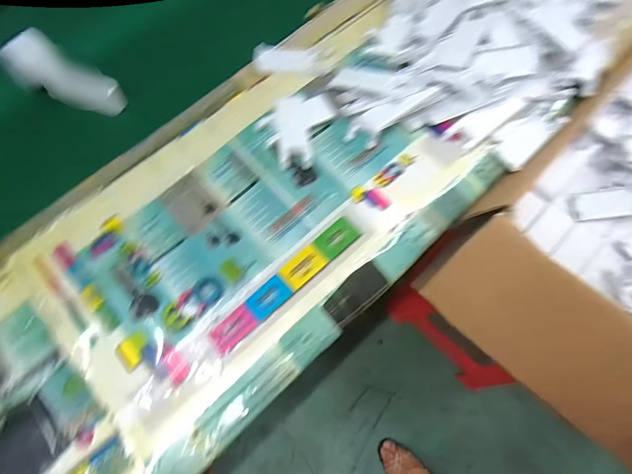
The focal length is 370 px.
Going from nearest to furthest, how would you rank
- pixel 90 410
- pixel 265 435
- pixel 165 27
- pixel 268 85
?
1. pixel 90 410
2. pixel 268 85
3. pixel 165 27
4. pixel 265 435

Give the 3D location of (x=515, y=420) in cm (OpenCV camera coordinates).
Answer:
(55.2, 50.9, 105.0)

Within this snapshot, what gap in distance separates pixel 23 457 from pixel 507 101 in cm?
67.7

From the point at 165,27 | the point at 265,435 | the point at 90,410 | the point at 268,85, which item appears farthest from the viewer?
the point at 265,435

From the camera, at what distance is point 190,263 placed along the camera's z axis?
0.426m

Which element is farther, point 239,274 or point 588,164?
point 588,164

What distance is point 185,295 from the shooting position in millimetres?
412

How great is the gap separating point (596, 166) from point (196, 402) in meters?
0.586

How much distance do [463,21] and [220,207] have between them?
1.335 feet

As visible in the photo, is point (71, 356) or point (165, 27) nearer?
point (71, 356)

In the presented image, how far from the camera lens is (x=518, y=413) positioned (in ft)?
3.450

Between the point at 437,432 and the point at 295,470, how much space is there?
407mm

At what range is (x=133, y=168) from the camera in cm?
45.3

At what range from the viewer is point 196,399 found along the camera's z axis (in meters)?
0.372

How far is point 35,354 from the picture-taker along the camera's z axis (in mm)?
385

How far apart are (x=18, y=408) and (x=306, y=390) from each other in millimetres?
804

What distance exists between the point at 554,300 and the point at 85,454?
511 mm

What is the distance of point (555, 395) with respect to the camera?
464 millimetres

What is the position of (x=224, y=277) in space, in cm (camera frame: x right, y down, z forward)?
(-10.8, 4.7, 42.2)

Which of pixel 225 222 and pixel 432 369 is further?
pixel 432 369

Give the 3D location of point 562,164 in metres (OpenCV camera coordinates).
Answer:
(0.329, -0.097, 0.510)

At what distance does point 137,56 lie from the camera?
62.9 centimetres

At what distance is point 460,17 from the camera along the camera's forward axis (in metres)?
0.504
